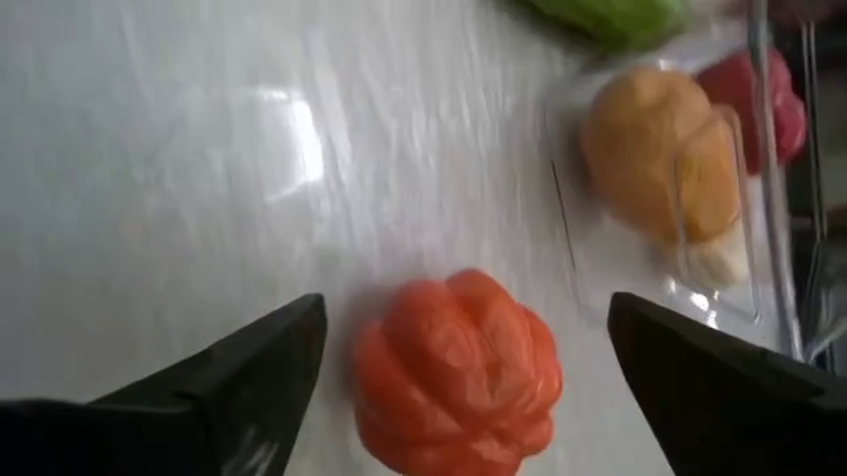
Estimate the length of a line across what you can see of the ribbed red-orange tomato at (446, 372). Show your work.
Physical span ≈ 7.9 cm
Edges: (351, 372), (561, 372)
Span in the image = 561 - 351 = 210 px
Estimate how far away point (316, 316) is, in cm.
9.8
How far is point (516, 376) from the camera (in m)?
0.147
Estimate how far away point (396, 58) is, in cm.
18.9
